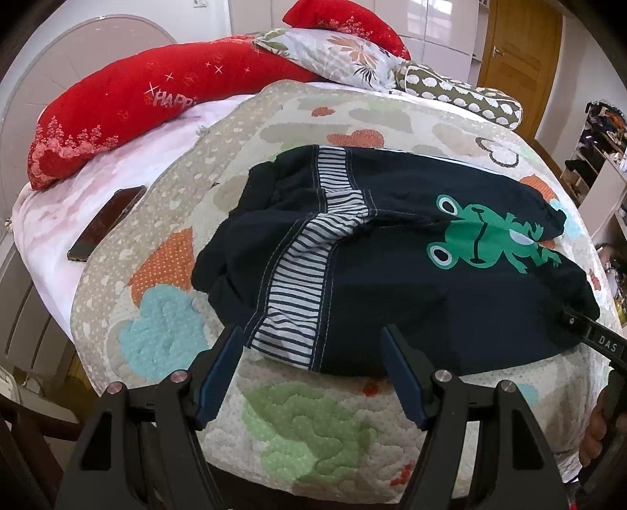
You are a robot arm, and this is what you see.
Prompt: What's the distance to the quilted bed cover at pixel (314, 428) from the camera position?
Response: Approx. 13.2 cm

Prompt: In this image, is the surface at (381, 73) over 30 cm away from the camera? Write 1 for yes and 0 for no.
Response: 1

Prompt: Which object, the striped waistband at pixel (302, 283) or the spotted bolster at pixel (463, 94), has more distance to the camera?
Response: The spotted bolster

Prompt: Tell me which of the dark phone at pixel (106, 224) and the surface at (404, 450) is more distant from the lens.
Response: The dark phone at pixel (106, 224)

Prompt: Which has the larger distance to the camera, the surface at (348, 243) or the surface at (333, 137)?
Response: The surface at (333, 137)

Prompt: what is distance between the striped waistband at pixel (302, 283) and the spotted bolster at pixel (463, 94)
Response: Approx. 72.5 cm

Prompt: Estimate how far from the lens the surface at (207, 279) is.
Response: Approx. 18.0 cm

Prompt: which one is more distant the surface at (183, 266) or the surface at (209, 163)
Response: The surface at (209, 163)

